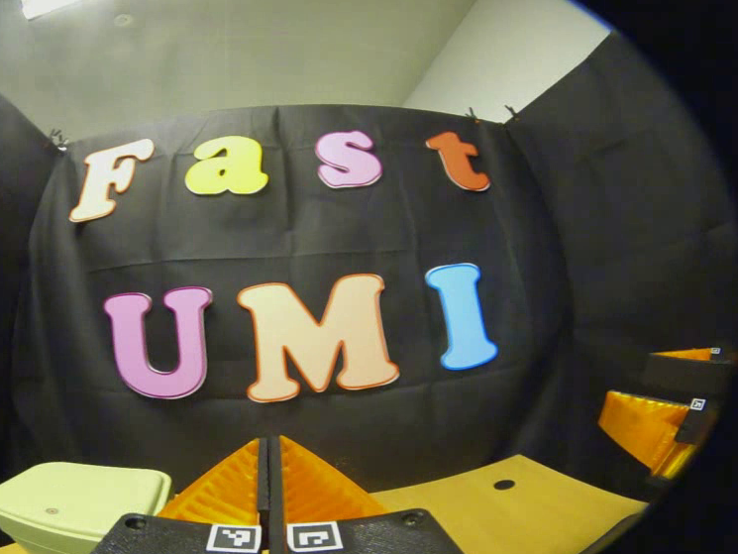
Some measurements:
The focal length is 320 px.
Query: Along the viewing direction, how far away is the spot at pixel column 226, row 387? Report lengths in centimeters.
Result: 60.6 centimeters
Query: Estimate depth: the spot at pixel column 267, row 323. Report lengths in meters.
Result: 0.654 meters
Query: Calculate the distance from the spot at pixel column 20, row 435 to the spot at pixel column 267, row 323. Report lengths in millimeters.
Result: 861 millimeters
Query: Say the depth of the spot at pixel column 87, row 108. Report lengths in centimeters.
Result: 124.5 centimeters
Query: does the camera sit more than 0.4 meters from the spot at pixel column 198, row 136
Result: Yep
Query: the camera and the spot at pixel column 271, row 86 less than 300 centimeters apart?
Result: Yep
